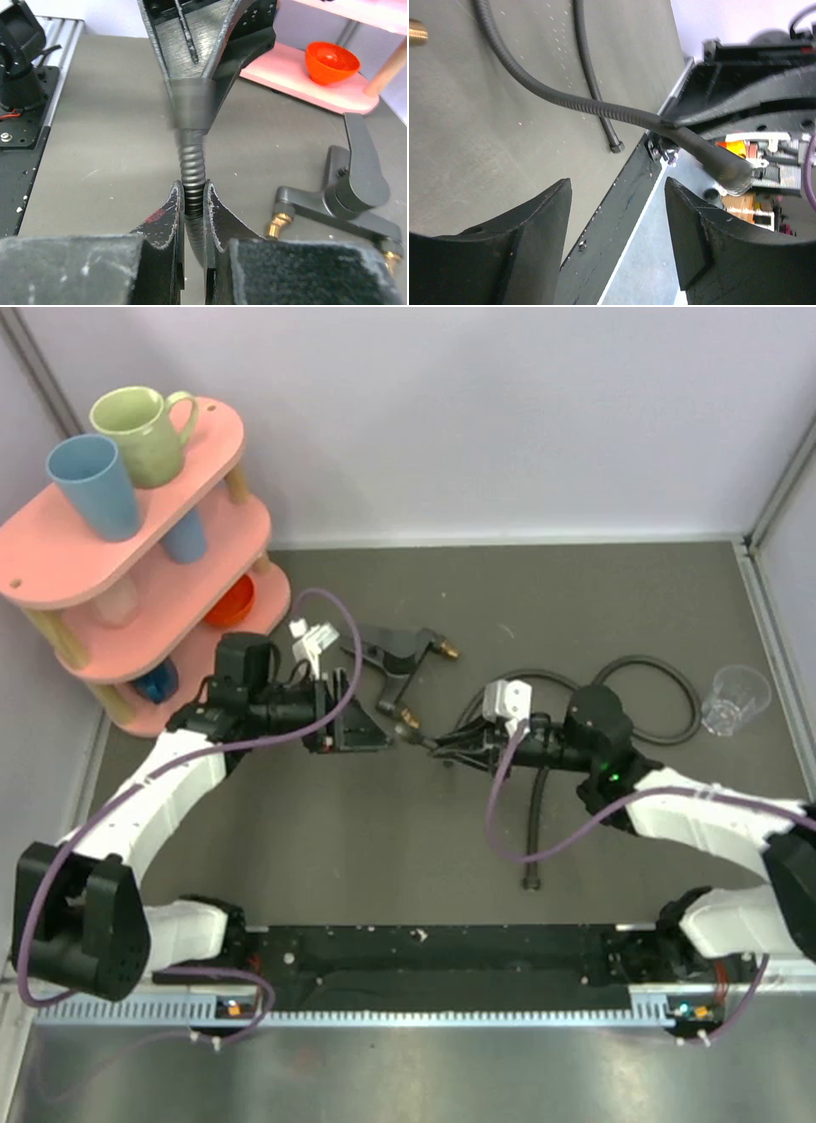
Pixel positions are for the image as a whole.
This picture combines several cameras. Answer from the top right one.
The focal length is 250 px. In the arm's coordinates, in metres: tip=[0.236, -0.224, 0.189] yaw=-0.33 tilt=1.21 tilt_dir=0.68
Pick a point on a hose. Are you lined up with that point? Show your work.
Hose: at (536, 89)
Where the gripper would land if lowered straight down: (478, 176)
Gap right in the picture ≈ 0.023 m
Gap up in the picture ≈ 0.084 m
Picture right, in the arm's axes = (cos(yaw), sin(yaw)) = (cos(-0.33), sin(-0.33)) = (0.946, -0.324)
Picture up, in the arm's axes = (-sin(yaw), cos(yaw)) = (0.324, 0.946)
Move = gap right × picture right + gap up × picture up = 0.023 × (0.946, -0.324) + 0.084 × (0.324, 0.946) = (0.049, 0.072) m
New position = tip + move = (0.236, -0.224) + (0.049, 0.072) = (0.285, -0.152) m
Length of the move = √(0.049² + 0.072²) = 0.087 m
Lined up (within 0.02 m)? 0.087 ≥ 0.02, so no
